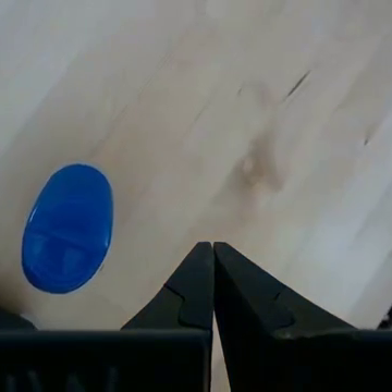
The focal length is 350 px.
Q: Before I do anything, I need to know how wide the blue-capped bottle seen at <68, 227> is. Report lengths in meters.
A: 0.045 m.
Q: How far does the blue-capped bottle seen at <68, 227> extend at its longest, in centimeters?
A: 7.4 cm.
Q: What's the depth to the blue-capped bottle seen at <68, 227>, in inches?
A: 7.4 in.
